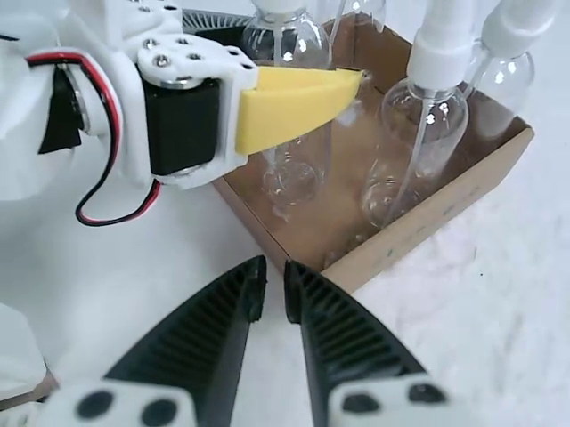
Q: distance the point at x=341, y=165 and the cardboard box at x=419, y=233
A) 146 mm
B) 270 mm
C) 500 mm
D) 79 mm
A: D
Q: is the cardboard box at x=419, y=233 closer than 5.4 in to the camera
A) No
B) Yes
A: A
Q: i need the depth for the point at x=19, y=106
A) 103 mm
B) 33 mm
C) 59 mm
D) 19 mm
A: A
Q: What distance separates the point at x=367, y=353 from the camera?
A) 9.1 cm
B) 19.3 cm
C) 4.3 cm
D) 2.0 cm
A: A
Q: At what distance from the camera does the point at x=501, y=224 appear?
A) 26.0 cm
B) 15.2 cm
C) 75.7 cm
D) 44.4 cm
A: A
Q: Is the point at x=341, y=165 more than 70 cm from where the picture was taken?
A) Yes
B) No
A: B
